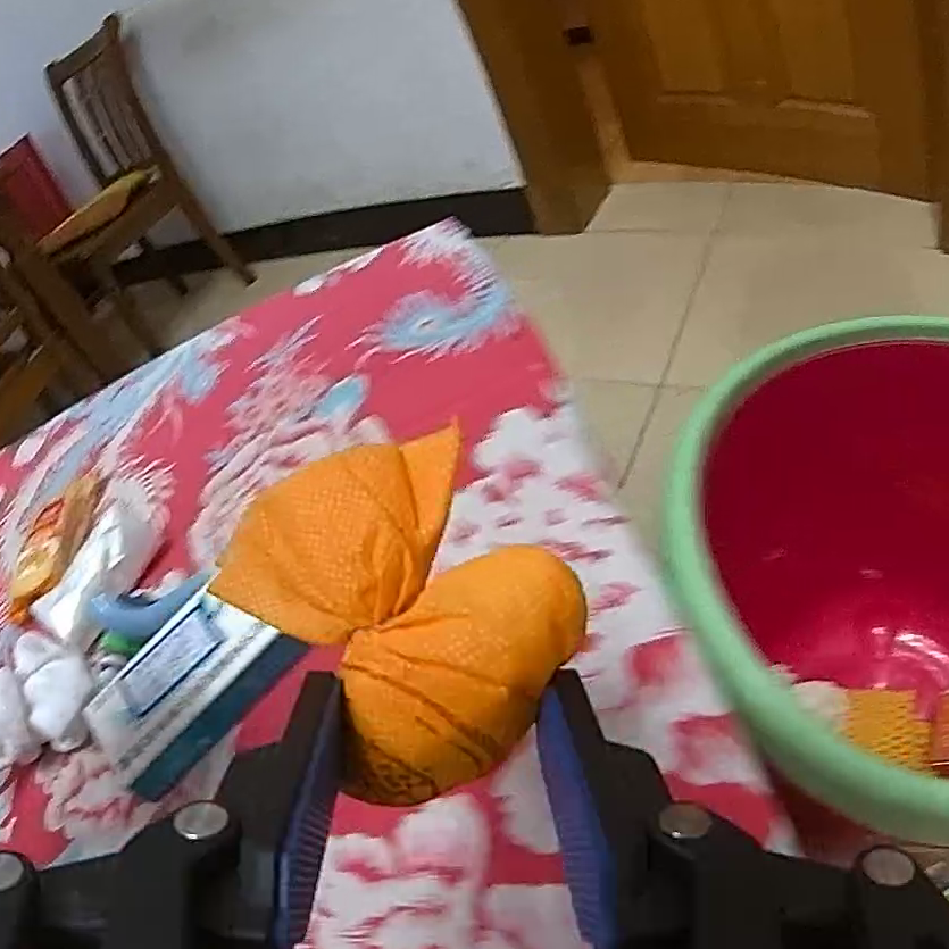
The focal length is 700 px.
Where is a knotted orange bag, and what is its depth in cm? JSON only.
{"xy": [435, 634], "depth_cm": 10.9}
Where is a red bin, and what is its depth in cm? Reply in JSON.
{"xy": [937, 566], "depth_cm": 36.4}
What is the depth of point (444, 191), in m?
1.548
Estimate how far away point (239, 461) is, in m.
0.360
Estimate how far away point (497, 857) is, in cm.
18.6
